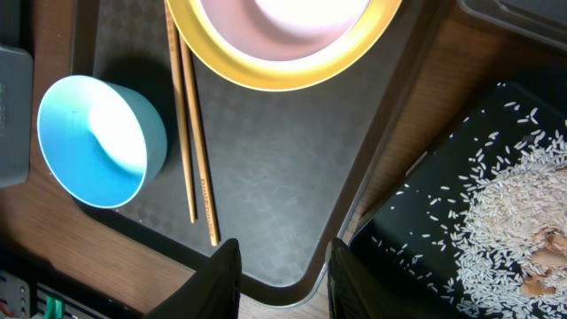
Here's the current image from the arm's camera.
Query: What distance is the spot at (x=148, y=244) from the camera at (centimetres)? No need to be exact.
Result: That's 32 centimetres.
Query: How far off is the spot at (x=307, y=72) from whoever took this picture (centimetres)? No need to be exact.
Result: Around 22 centimetres.
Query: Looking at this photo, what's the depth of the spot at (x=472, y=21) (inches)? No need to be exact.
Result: 8 inches from the camera.
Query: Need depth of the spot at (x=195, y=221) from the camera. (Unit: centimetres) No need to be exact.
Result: Looks like 30 centimetres.
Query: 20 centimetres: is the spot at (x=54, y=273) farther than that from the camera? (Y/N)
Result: Y
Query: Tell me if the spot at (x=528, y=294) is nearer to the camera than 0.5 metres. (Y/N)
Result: Y
